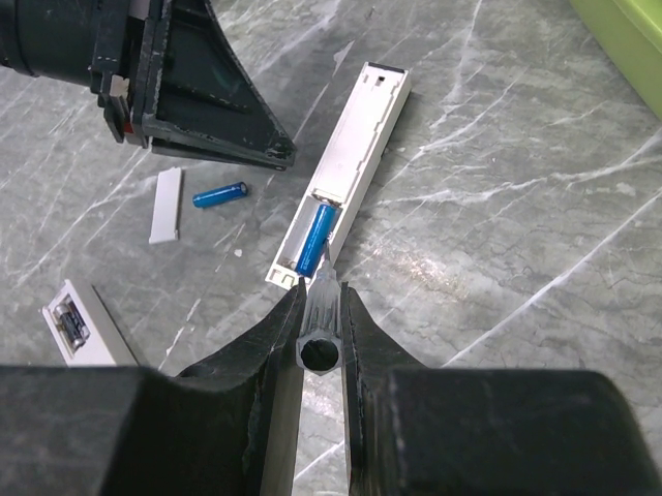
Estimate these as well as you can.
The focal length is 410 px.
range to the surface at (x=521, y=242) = 213mm
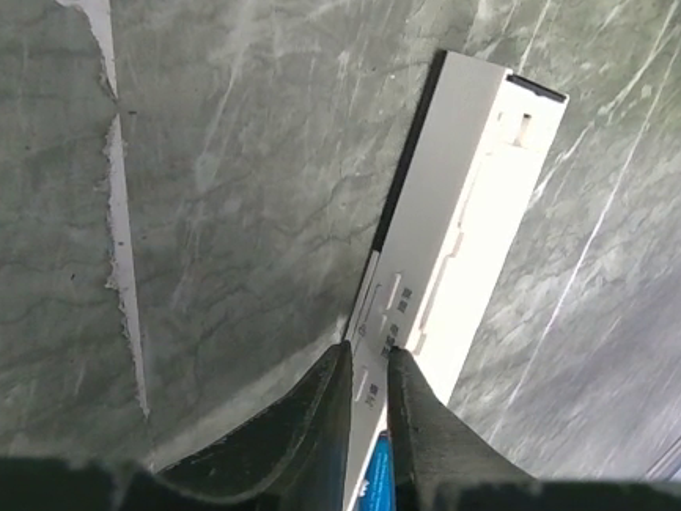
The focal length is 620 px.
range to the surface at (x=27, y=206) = 101mm
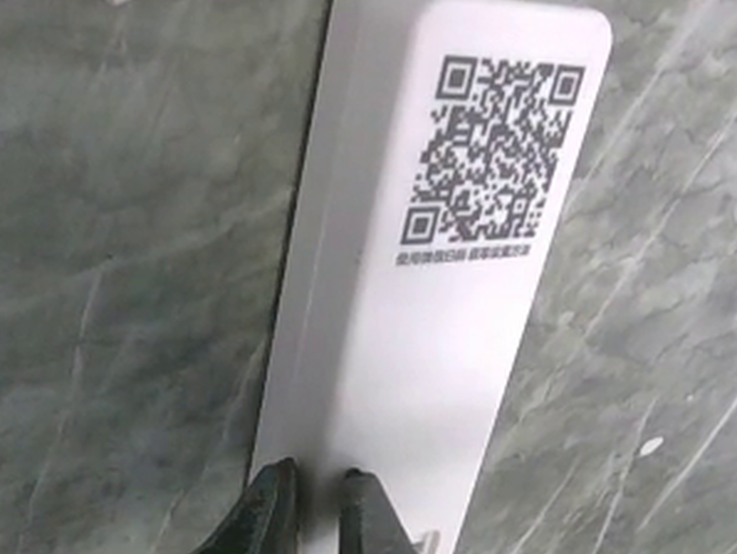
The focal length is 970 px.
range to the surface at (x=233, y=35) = 126mm
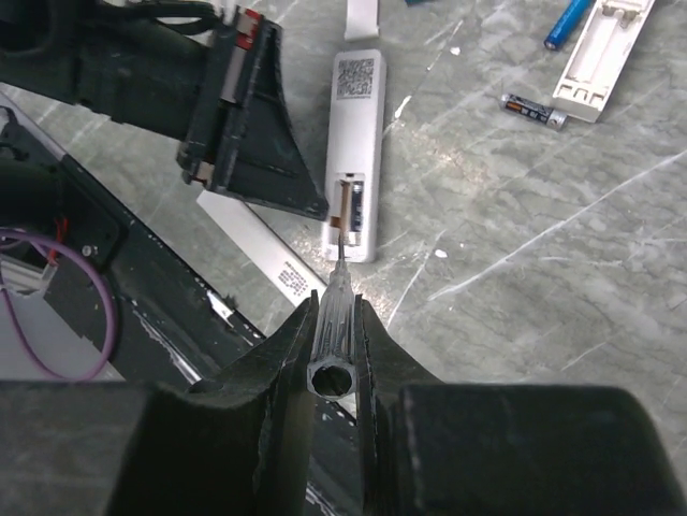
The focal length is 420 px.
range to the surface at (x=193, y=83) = 225mm
